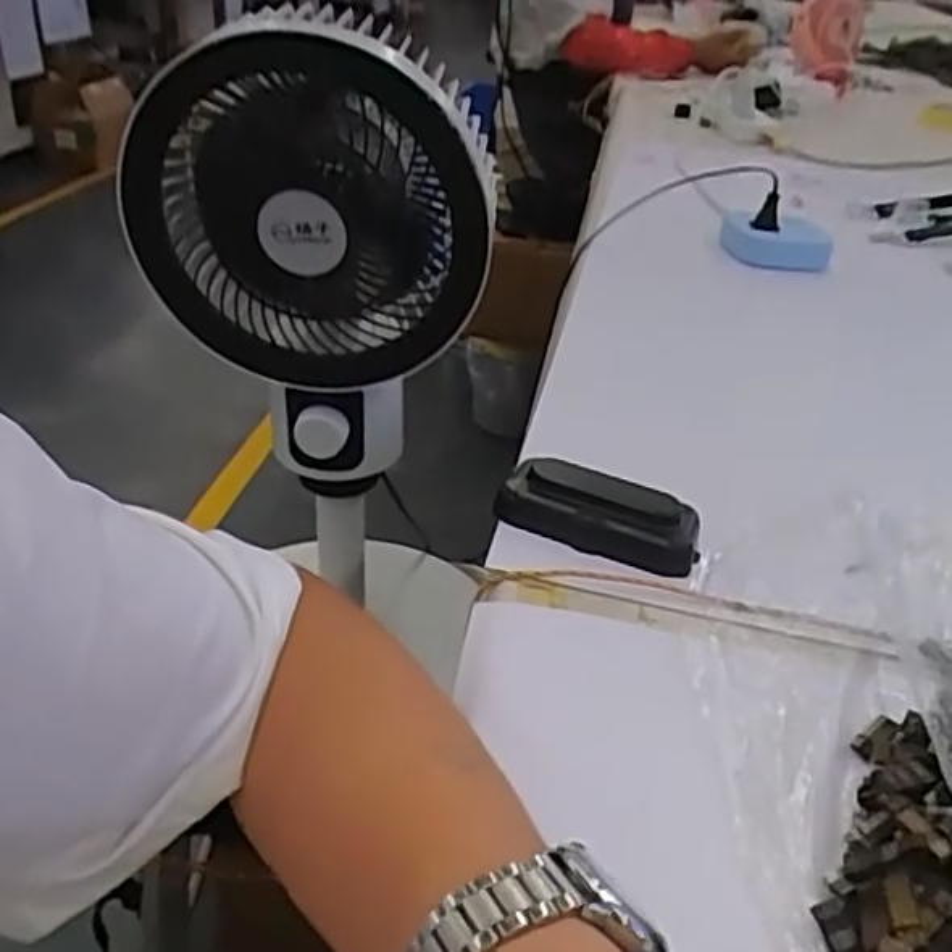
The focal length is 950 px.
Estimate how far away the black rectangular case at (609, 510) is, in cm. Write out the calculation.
Endpoints: (499, 488), (698, 552)
Real size: about 11.2 cm
Size in pixels = sqrt((698 - 499)^2 + (552 - 488)^2) = 209 px
Depth = focal length * real size / size in pixels = 950 * 11.2 / 209 = 50.9 cm
